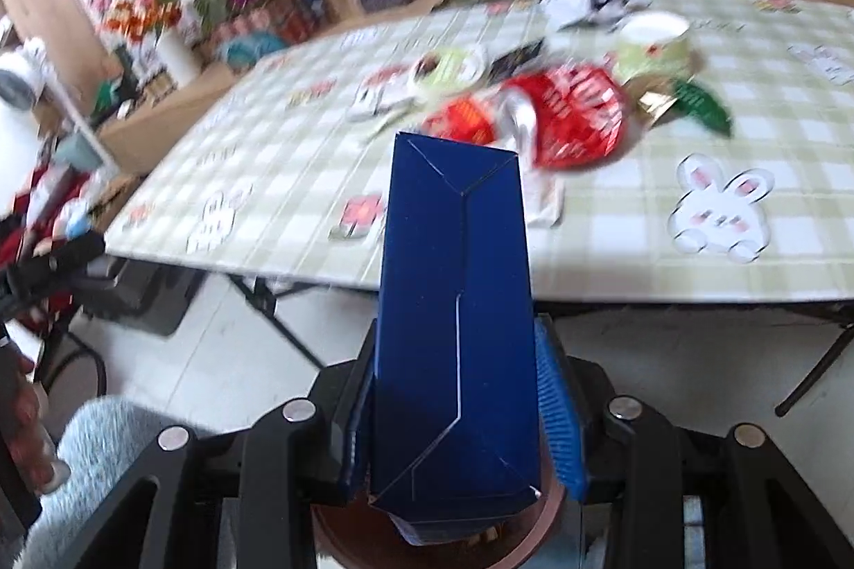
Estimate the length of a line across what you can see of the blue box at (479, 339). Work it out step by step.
Real span ≈ 4.0 cm
Edges: (377, 336), (535, 342)
Span in pixels = √((535 − 377)² + (342 − 336)²) = 158 px
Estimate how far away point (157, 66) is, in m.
1.14
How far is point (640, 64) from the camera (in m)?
0.36
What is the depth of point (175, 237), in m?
0.42
